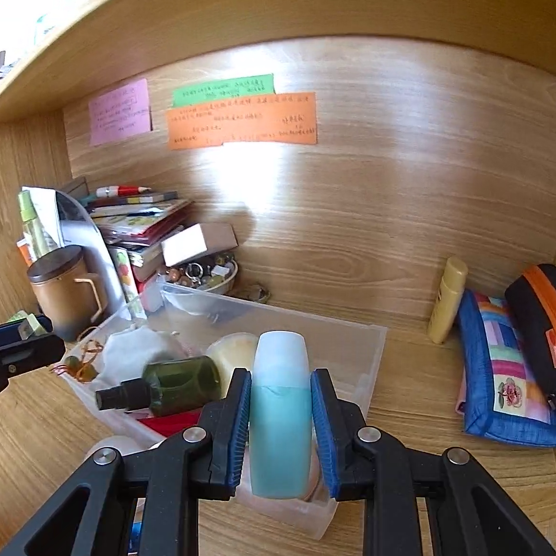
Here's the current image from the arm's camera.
<question>Viewed in portrait after an anticlockwise quarter-turn, does the yellow tube lie toward the bottom or top?</question>
<answer>Top.</answer>
<question>Someone faces the lens and wants the dark green spray bottle at (x=177, y=383). Starting from the yellow tube, which way should they reach, their left or right?</question>
<answer>Right.</answer>
<question>Tracing a straight line with your finger from the dark green spray bottle at (x=177, y=383) toward the white cap at (x=280, y=360), do you move right or left?</question>
<answer>Right.</answer>
<question>Scanning upward from the bottom edge of the image, which of the dark green spray bottle at (x=177, y=383) or the yellow tube do you hit last?</question>
<answer>The yellow tube.</answer>
